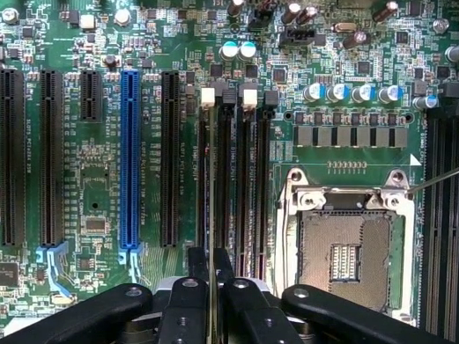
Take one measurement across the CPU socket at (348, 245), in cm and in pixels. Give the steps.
True span ≈ 7.7 cm
Opposite edges: (276, 244), (413, 246)
Span in the image = √((413 − 276)² + (246 − 244)²) = 137 px
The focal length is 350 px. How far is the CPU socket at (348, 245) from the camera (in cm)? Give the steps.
Depth = focal length × true span / span in the image = 350 × 7.7 / 137 = 19.7 cm
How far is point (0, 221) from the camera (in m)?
0.184
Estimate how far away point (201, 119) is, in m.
0.182
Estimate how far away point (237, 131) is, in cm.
18.2
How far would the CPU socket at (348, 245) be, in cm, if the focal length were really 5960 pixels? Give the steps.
Depth = focal length × true span / span in the image = 5960 × 7.7 / 137 = 335.0 cm
